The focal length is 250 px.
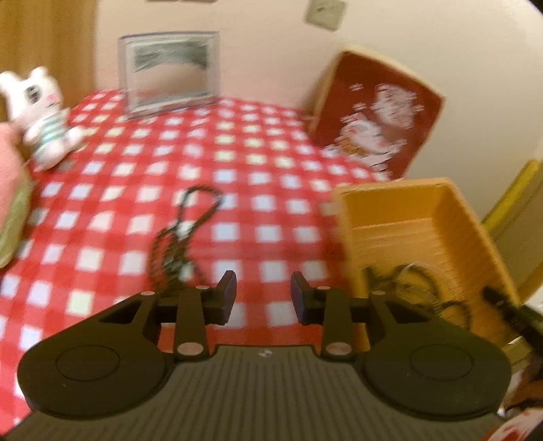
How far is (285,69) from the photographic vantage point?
548 millimetres

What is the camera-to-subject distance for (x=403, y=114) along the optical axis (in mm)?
413

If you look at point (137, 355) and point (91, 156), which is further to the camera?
point (91, 156)

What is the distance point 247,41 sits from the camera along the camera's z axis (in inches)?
19.18

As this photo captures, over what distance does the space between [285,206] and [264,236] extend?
0.068 meters

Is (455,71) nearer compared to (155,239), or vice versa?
(155,239)

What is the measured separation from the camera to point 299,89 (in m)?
0.588

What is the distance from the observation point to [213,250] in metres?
0.287

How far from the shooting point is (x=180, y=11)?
40.7 centimetres

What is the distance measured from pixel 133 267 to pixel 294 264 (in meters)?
0.187

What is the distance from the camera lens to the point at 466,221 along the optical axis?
0.930ft

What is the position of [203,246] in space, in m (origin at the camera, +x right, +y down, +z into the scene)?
(-0.071, 0.036, 0.287)

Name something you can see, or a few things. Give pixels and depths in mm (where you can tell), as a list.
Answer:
- dark bead strand (183,234)
- small plush cat (42,115)
- red lucky-cat cushion (377,115): 436 mm
- yellow tray (404,200): 339 mm
- red-and-white checked tablecloth (112,190): 305 mm

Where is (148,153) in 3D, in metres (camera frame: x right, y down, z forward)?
(-0.192, -0.102, 0.376)

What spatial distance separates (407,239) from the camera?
343mm

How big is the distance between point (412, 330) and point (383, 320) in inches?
0.43

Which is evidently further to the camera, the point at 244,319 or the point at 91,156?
the point at 91,156

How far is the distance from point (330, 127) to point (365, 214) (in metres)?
0.218
